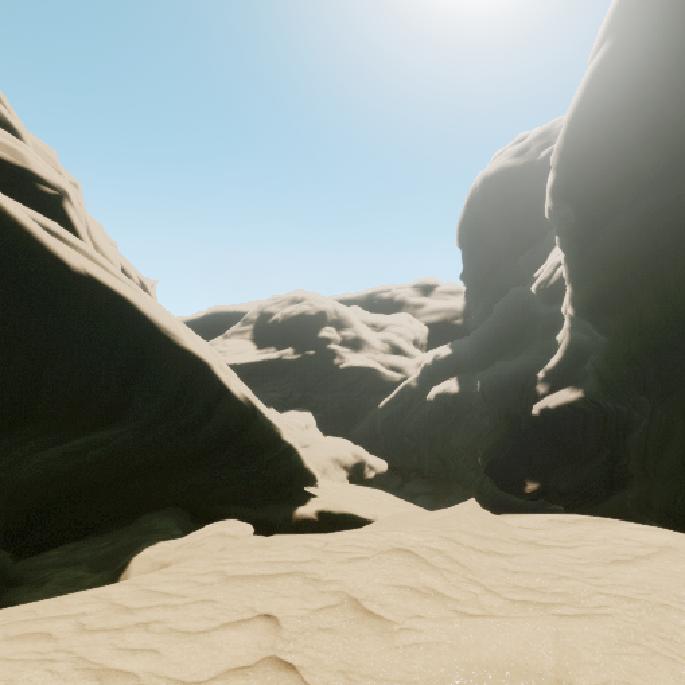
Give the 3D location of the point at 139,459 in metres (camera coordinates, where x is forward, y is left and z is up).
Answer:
(11.42, 5.18, -3.02)

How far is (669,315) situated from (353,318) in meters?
52.7

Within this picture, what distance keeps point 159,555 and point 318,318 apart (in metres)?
57.3

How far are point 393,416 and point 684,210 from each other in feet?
145

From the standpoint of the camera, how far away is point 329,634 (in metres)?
2.23

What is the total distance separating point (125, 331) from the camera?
960 centimetres

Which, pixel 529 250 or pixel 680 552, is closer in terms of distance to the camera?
pixel 680 552

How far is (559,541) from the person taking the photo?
3795mm

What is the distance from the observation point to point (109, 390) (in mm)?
9456

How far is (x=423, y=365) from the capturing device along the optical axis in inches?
2406

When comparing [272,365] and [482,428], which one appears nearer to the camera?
[482,428]

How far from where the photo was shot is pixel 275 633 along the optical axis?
7.33 feet

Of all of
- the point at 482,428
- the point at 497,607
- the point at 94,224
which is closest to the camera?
the point at 497,607

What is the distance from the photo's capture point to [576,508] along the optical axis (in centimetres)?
2739

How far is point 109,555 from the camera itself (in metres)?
9.47

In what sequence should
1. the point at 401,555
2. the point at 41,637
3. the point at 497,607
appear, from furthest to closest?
the point at 401,555 > the point at 497,607 > the point at 41,637

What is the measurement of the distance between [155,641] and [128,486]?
11.1m

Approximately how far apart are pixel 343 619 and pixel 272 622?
0.38 metres

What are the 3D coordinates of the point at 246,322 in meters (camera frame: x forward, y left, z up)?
(62.80, 13.45, 2.84)

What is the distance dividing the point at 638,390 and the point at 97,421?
2466cm

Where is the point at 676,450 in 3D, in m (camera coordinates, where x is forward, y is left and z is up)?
(18.27, -14.99, -4.83)

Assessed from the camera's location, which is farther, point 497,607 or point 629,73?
point 629,73

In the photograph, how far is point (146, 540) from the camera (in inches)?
371
